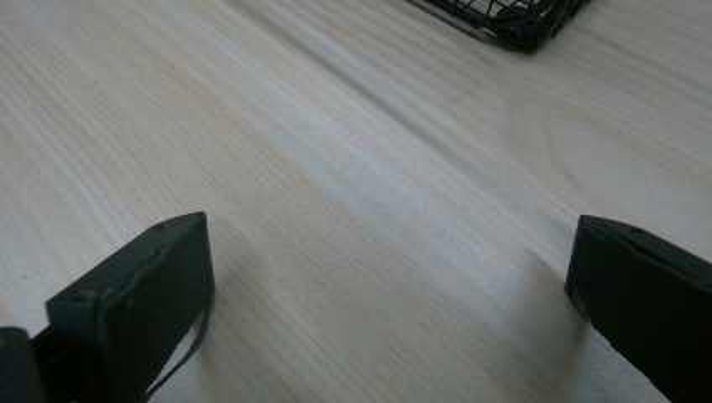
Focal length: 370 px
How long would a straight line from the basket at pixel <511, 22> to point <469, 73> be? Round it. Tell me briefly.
Straight-line distance, the basket at pixel <511, 22> to point <469, 73>: 2cm.
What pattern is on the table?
Light wood grain
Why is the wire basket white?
The wire basket is actually black, not white.
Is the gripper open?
Yes, its two fingers are spread apart.
